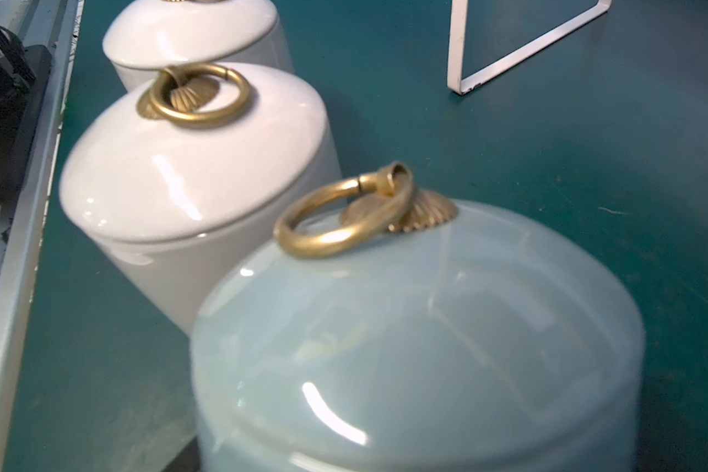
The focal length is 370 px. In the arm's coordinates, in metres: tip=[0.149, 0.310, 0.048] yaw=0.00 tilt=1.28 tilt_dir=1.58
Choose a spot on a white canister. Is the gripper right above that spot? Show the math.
White canister: at (200, 20)
Where the gripper would land: (408, 463)
Gap right in the picture ≈ -0.088 m
Gap up in the picture ≈ 0.131 m
Picture right, in the arm's axes = (cos(yaw), sin(yaw)) = (cos(0.00), sin(0.00)) = (1.000, 0.000)
Picture up, in the arm's axes = (-sin(yaw), cos(yaw)) = (0.000, 1.000)
Move = gap right × picture right + gap up × picture up = -0.088 × (1.000, 0.000) + 0.131 × (0.000, 1.000) = (-0.088, 0.131) m
Goal = tip + move = (0.149, 0.310) + (-0.088, 0.131) = (0.061, 0.441) m
Length of the move = √((-0.088)² + 0.131²) = 0.158 m
Lined up (within 0.02 m)? 0.158 ≥ 0.02, so no
